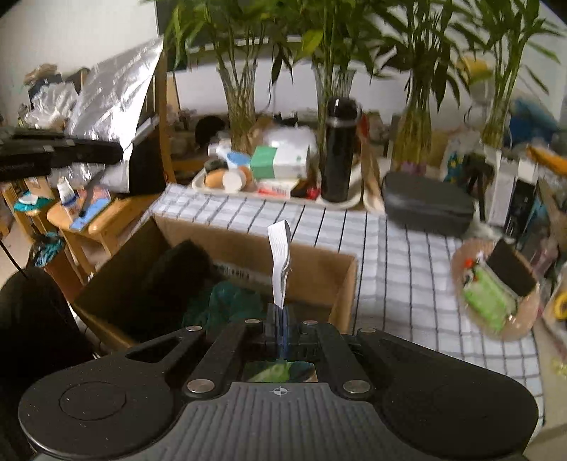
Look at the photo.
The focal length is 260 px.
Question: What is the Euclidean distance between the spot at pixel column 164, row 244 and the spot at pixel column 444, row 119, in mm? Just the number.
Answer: 1139

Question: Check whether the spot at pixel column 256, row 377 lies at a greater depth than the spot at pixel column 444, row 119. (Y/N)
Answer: N

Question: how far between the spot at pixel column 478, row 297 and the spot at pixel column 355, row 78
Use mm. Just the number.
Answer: 971

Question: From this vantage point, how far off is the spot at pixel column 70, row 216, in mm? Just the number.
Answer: 636

